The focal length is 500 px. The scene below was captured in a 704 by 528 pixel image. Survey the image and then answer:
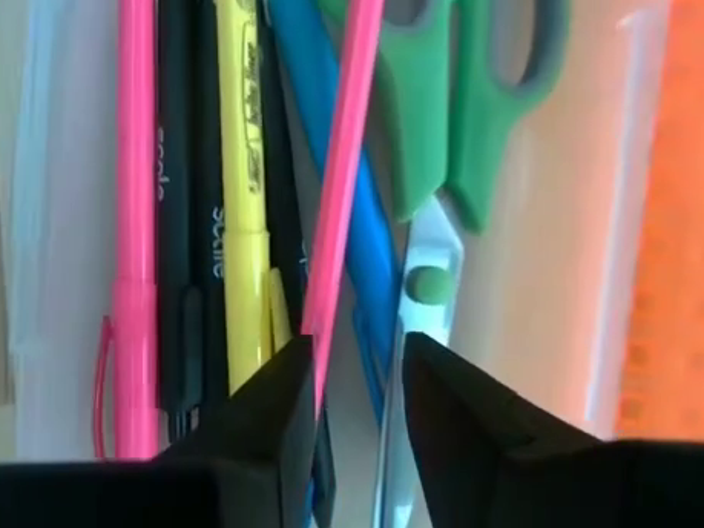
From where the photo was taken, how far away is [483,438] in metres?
0.065

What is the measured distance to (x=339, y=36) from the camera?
0.124 m

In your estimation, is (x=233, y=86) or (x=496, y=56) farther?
(x=496, y=56)

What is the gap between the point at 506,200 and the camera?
0.142 metres

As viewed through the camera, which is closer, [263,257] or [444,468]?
[444,468]

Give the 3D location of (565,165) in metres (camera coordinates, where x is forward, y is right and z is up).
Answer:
(0.139, 0.057, 0.027)

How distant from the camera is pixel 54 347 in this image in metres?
0.129

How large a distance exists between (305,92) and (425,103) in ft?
0.097

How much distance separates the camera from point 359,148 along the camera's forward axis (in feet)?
0.393

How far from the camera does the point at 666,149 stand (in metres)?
0.154

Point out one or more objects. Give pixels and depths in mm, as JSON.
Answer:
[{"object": "pink pen", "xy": [135, 174], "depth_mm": 119}, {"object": "pink pencil", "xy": [341, 174], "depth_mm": 117}, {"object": "yellow highlighter", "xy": [241, 174], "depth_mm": 118}]

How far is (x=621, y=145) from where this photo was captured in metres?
0.132

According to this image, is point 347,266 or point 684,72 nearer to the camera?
point 347,266

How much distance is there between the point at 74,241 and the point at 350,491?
0.101 metres

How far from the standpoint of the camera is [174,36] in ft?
0.392

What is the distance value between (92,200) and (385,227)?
0.260 ft

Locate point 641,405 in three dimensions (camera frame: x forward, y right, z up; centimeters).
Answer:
(15.7, 8.7, -4.3)

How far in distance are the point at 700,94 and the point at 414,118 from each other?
0.093m
